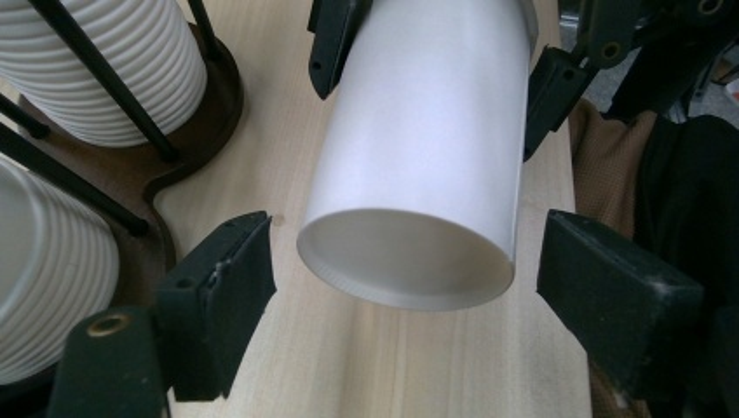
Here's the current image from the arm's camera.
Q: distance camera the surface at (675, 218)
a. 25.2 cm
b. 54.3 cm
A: a. 25.2 cm
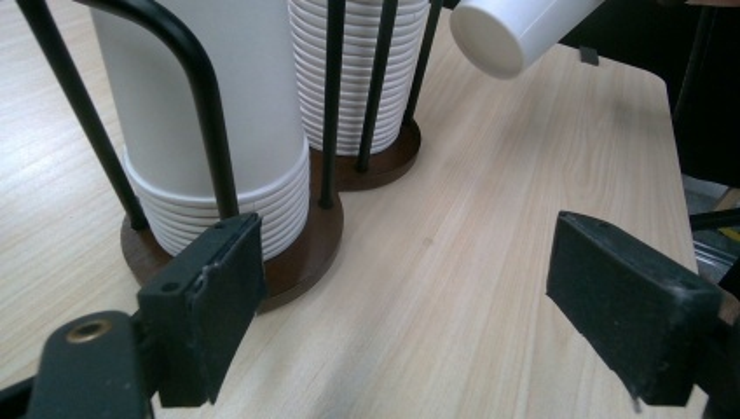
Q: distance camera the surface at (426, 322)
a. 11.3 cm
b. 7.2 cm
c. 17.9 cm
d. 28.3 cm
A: c. 17.9 cm
